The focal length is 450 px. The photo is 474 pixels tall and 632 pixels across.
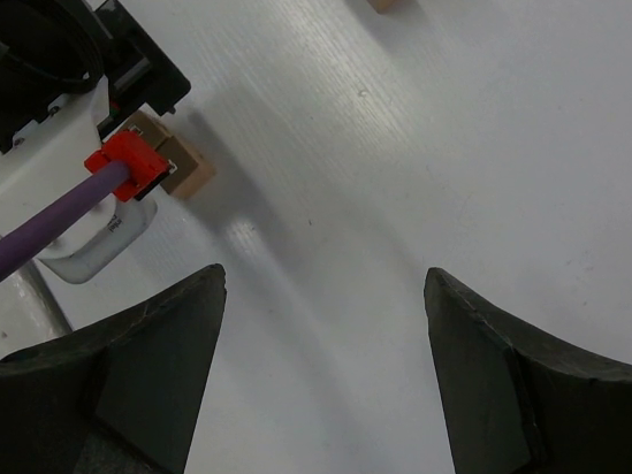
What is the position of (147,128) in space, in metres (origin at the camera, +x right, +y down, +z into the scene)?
(-0.115, -0.074, 0.312)

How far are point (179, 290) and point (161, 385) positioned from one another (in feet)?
0.086

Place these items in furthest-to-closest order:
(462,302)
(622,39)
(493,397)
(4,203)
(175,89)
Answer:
(622,39), (175,89), (4,203), (462,302), (493,397)

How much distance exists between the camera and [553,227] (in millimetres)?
292

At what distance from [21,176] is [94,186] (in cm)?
4.2

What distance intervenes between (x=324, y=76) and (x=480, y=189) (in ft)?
0.445

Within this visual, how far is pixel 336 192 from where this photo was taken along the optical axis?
318 millimetres

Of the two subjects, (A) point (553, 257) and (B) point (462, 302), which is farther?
(A) point (553, 257)

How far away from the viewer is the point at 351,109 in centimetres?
31.6

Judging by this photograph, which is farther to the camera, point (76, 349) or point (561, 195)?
point (561, 195)

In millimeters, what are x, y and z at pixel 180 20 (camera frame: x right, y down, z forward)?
(-102, -164, 339)

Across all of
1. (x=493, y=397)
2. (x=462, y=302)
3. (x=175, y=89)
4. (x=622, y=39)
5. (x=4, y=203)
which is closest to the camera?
(x=493, y=397)

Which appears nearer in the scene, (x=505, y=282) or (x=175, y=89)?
(x=175, y=89)

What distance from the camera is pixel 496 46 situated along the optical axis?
299 mm

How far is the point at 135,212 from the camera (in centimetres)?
16.9

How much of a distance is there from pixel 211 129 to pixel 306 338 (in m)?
0.167

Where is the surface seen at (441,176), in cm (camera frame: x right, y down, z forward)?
(8.6, -4.1, 30.5)

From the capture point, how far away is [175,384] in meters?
0.109

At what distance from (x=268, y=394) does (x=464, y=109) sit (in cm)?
24.1

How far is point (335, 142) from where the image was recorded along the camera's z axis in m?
0.318

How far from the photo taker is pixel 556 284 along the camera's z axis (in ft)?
0.956

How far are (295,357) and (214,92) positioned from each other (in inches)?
7.90

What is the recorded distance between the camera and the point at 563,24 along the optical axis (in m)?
0.291
